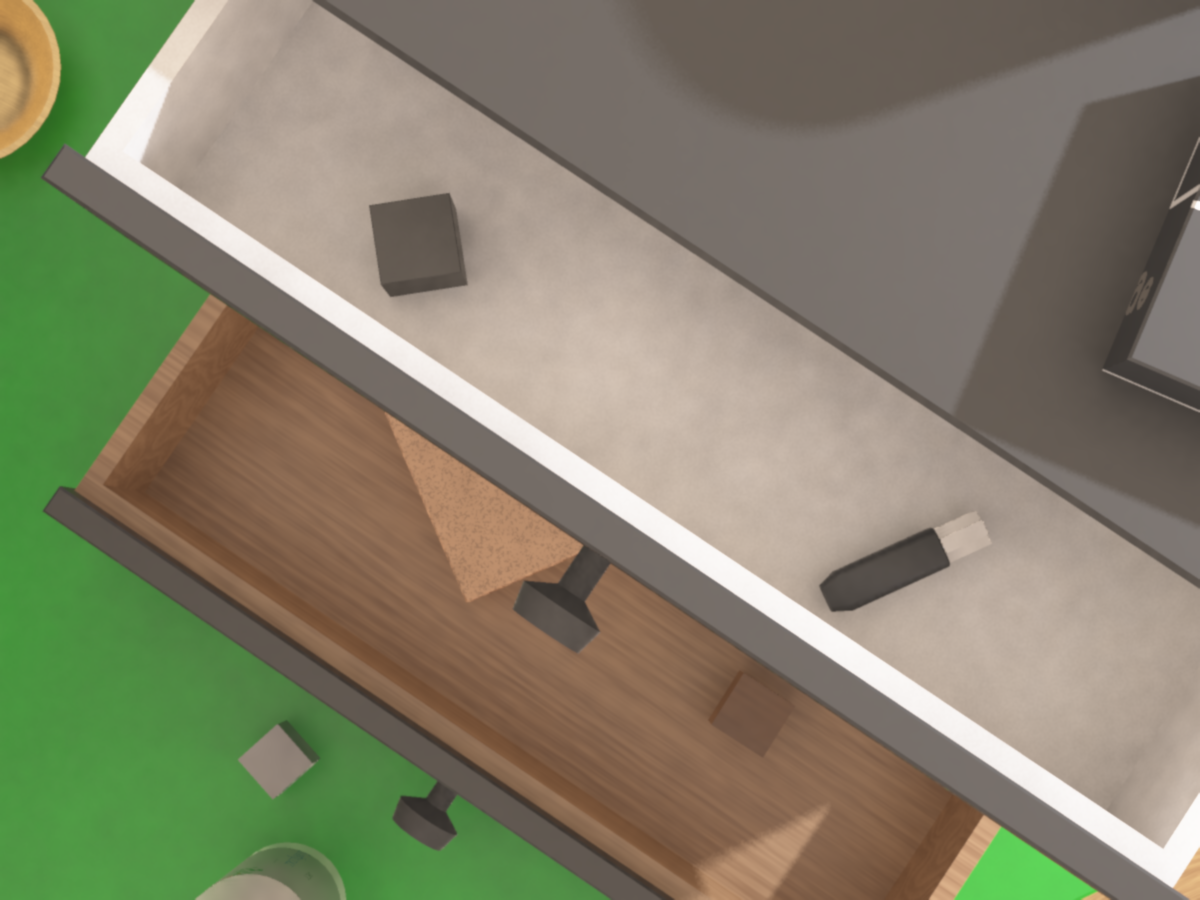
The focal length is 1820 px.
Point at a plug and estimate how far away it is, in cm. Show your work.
Position in the image: (903, 563)
Edges: (825, 598), (984, 526)
Size in the image = √((984 − 825)² + (598 − 526)²) = 175 px
Real size ≈ 5.6 cm
Depth = focal length × real size ÷ size in the image = 1820 × 5.6 ÷ 175 = 58.2 cm
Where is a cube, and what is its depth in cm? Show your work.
Position in the image: (751, 713)
Edges: (723, 695), (779, 731)
Size in the image = √((779 − 723)² + (731 − 695)²) = 67 px
Real size ≈ 2.8 cm
Depth = focal length × real size ÷ size in the image = 1820 × 2.8 ÷ 67 = 76.1 cm
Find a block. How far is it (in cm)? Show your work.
Position in the image: (279, 759)
Edges: (255, 779), (302, 738)
Size in the image = √((302 − 255)² + (779 − 738)²) = 62 px
Real size ≈ 2.6 cm
Depth = focal length × real size ÷ size in the image = 1820 × 2.6 ÷ 62 = 76.3 cm
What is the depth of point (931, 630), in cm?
58.6
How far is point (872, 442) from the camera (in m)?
0.591
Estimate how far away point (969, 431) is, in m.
0.501
